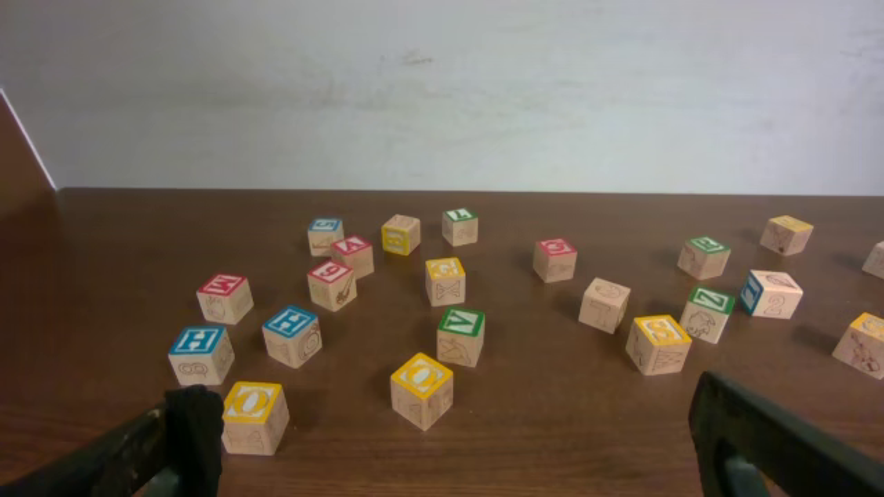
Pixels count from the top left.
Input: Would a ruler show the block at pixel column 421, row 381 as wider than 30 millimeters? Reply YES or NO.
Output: YES
